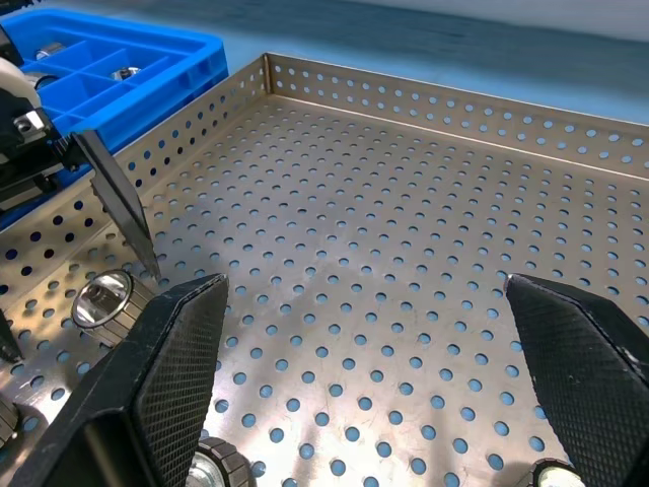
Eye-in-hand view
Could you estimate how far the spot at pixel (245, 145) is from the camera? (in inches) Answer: 13.2 inches
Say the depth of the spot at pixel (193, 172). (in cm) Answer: 31.0 centimeters
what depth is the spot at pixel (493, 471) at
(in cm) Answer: 17.0 centimeters
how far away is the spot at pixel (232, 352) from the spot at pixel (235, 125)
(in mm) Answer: 220 millimeters
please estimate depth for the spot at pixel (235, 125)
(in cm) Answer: 35.6 centimeters
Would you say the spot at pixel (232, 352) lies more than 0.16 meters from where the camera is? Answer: yes
